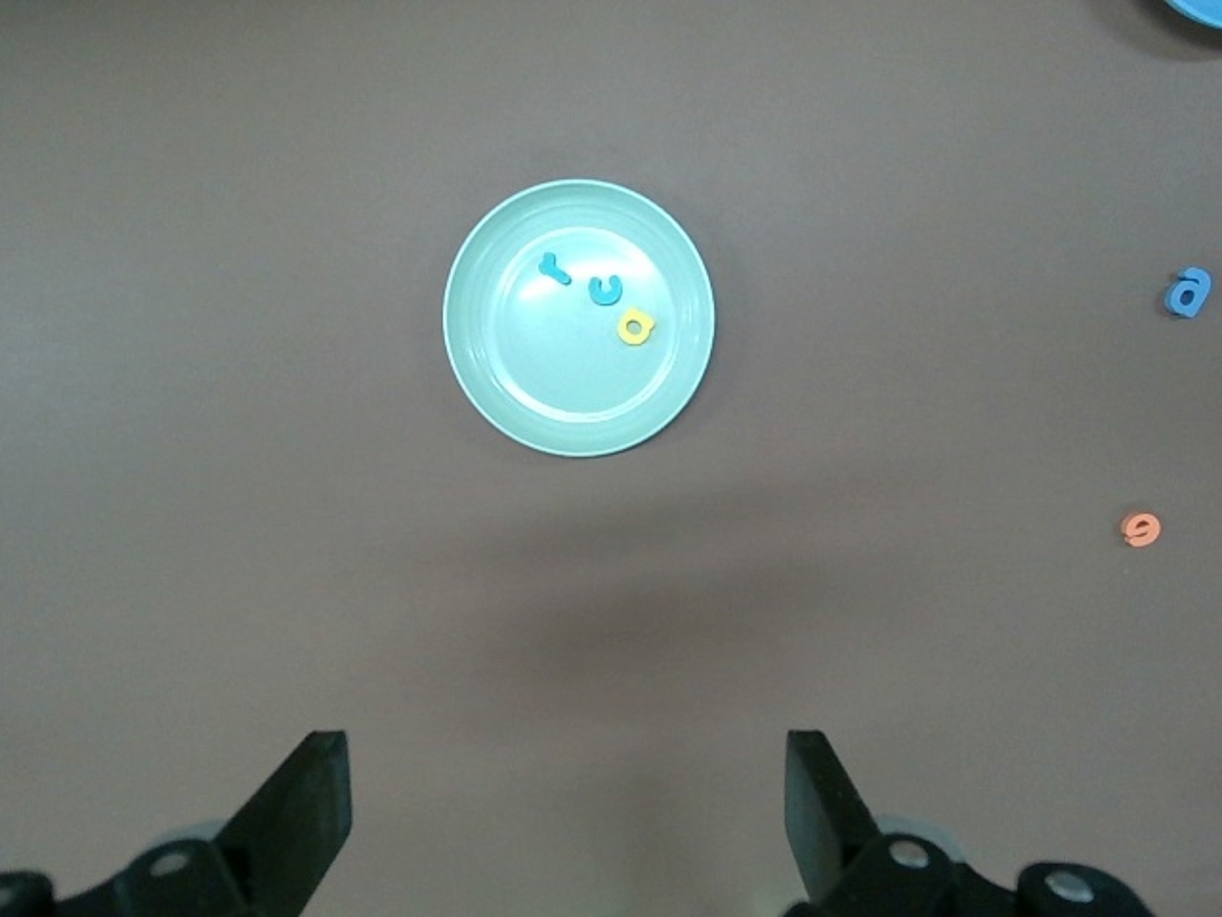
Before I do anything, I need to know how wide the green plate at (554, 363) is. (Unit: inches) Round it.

About 8 in

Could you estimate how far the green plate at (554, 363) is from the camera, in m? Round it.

About 0.56 m

